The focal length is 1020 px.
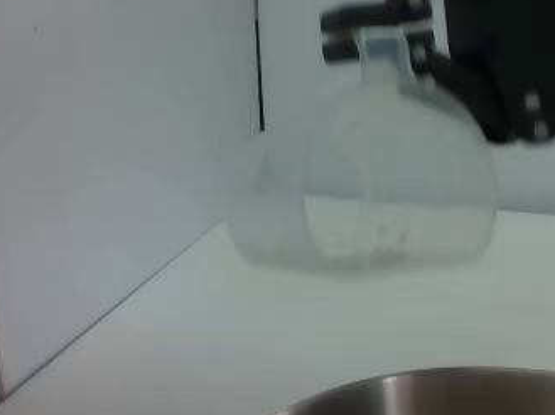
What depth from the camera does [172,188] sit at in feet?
2.608

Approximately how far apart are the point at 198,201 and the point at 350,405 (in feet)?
1.458

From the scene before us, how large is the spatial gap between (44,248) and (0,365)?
0.251 feet

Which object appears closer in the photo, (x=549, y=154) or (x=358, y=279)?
(x=358, y=279)

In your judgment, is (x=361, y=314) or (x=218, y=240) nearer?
(x=361, y=314)

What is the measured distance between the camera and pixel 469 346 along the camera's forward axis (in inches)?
25.54

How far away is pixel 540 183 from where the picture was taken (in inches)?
34.52

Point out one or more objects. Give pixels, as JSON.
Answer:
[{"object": "grain cup", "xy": [371, 181]}]

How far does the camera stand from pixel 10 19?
58.0 centimetres

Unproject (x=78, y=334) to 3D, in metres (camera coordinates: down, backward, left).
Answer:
(0.085, -0.680, 0.132)

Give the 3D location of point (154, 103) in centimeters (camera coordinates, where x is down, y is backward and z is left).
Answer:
(-7.6, -75.1, 9.1)

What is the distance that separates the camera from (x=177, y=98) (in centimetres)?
78.7

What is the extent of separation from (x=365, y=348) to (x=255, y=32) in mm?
372

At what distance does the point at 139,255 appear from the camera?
75.1 cm

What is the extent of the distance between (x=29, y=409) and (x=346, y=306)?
0.228 m

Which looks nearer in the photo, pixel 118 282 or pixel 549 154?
pixel 118 282

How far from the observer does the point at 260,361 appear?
64.2 centimetres

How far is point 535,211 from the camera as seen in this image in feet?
2.908
